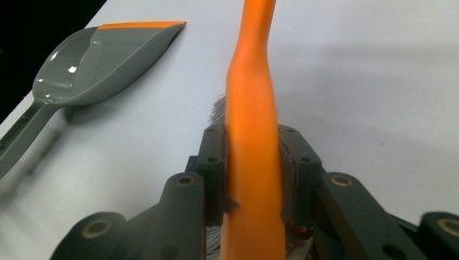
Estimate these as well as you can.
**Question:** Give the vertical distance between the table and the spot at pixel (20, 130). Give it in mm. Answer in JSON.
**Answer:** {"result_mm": 35}

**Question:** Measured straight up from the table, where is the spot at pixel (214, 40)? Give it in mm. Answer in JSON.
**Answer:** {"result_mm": 0}

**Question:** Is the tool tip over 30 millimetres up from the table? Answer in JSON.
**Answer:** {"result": true}

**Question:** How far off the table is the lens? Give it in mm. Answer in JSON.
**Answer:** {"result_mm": 137}

